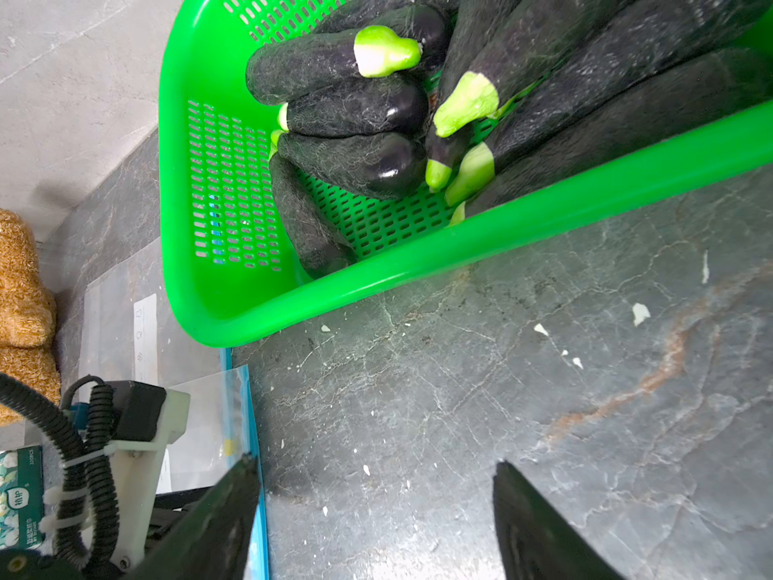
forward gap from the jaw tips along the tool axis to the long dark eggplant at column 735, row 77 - 92 mm.
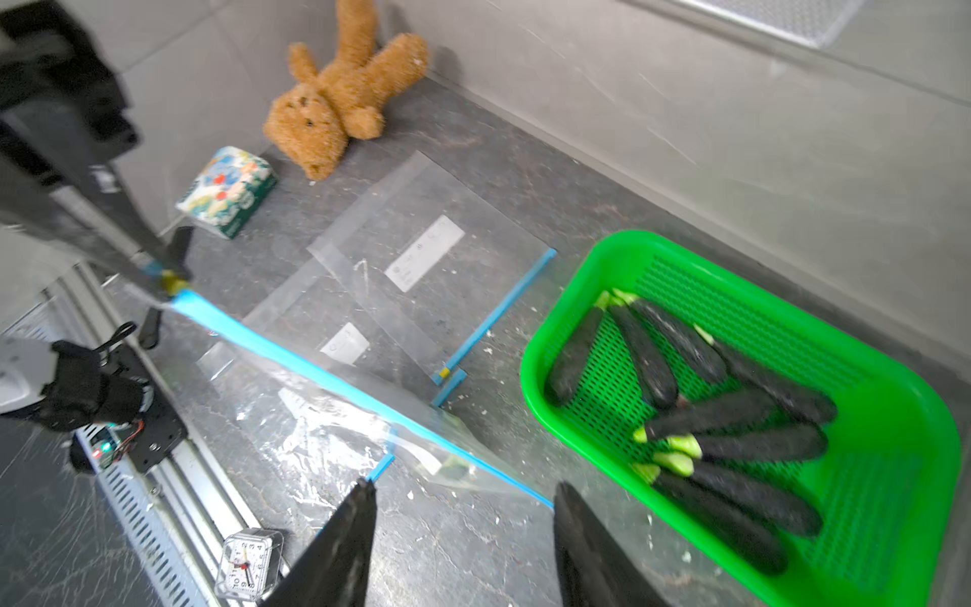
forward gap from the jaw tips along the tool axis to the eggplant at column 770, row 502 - 175 mm.
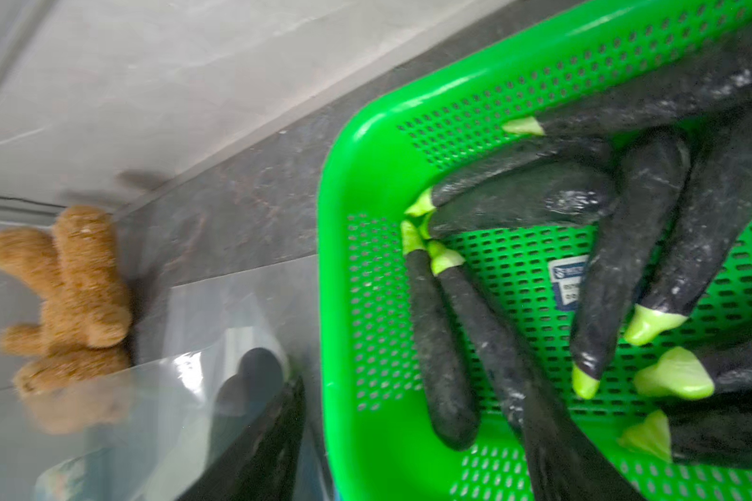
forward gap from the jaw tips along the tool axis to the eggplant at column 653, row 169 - 123 mm.
